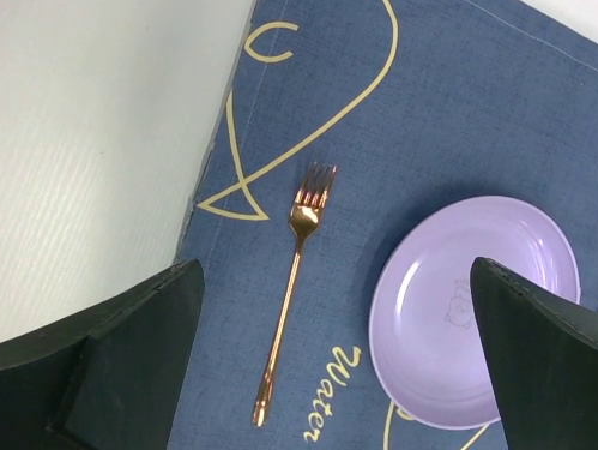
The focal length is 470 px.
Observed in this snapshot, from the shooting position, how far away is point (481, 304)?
137 millimetres

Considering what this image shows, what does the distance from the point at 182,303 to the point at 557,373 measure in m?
0.096

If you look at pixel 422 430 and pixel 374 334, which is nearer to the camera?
pixel 374 334

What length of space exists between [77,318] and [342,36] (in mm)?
290

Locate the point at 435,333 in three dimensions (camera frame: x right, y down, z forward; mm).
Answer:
(117, 92, 394)

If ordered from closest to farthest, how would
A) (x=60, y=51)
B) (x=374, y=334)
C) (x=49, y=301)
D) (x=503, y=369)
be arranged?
(x=503, y=369) → (x=60, y=51) → (x=49, y=301) → (x=374, y=334)

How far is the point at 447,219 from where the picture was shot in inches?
14.24

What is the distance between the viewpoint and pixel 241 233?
0.342 meters

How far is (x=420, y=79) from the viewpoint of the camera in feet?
1.157

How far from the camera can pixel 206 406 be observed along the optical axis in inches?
14.27

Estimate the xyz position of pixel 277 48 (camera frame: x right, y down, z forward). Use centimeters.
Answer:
(-1.5, -12.3, 32.5)

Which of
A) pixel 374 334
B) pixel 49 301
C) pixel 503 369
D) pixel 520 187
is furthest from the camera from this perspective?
pixel 520 187

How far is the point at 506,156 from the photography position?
1.253ft

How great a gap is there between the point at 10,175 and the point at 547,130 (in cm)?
40.7

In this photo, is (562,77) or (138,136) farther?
(562,77)

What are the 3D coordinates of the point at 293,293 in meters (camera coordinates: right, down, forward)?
(-0.004, 0.052, 0.360)

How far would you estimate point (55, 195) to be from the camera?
1.029 feet

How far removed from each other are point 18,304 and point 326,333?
0.708ft

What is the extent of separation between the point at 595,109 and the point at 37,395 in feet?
1.495

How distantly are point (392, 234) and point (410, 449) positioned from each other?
0.198 meters

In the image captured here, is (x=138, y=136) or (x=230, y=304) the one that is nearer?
(x=138, y=136)

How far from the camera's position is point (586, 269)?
1.382ft

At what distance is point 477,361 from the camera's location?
0.409 m
